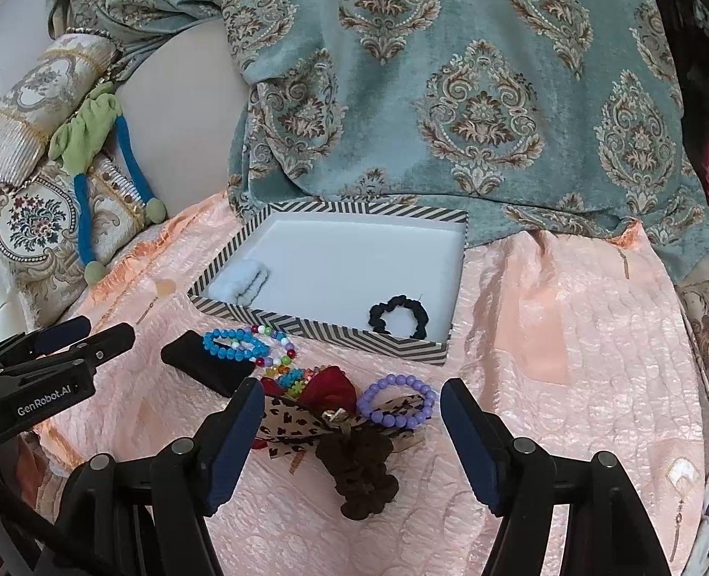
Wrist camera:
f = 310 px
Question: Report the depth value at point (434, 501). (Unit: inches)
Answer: 7.0 inches

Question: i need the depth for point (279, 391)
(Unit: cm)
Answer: 24.1 centimetres

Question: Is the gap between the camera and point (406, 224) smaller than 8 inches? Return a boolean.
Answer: false

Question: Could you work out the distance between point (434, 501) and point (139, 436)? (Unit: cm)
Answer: 29.5 centimetres

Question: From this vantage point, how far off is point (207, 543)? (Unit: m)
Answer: 0.041 metres

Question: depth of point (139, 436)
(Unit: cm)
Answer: 24.2 centimetres

